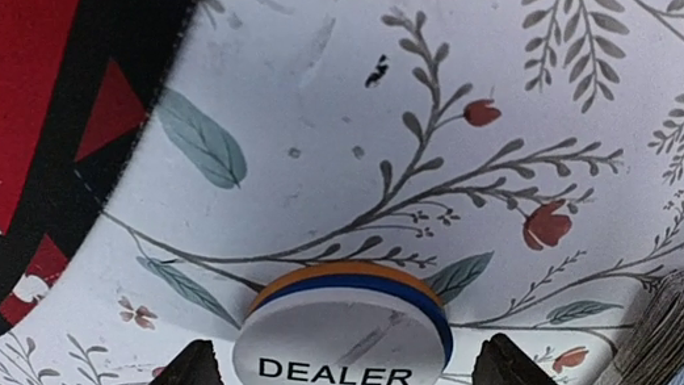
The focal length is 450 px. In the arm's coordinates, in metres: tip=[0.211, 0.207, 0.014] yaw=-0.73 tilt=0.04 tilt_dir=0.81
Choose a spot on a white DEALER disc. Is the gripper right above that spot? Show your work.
White DEALER disc: pixel (338, 352)
Where the gripper would land: (348, 361)
Error right in the picture: about -0.002 m
Error up in the picture: about 0.007 m
Picture right, in the arm's axes = (cos(yaw), sin(yaw)) = (cos(-0.73), sin(-0.73)) = (0.745, -0.667)
Picture up, in the arm's axes = (-sin(yaw), cos(yaw)) = (0.667, 0.745)
Move = error right * picture right + error up * picture up = -0.002 * (0.745, -0.667) + 0.007 * (0.667, 0.745) = (0.003, 0.007) m
Target = tip + move = (0.211, 0.207) + (0.003, 0.007) = (0.214, 0.214) m
Distance to move = sqrt(0.003^2 + 0.007^2) = 0.008 m
Lined up (within 0.02 m)? 0.008 < 0.02, so yes
